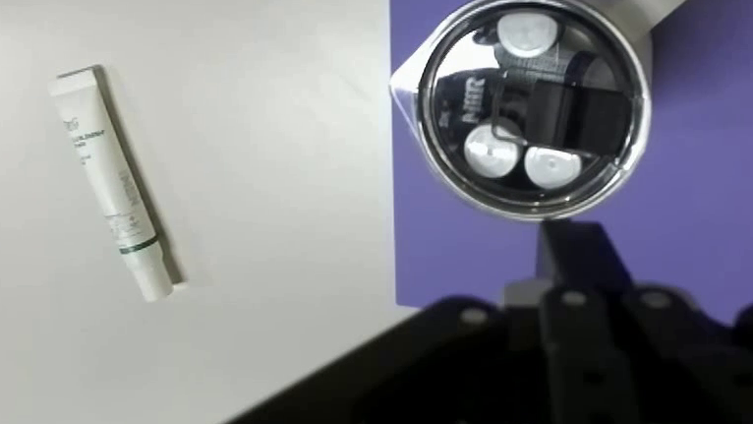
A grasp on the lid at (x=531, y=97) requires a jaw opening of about 7.8 centimeters.
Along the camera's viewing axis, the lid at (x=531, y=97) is 25.6 centimeters out.
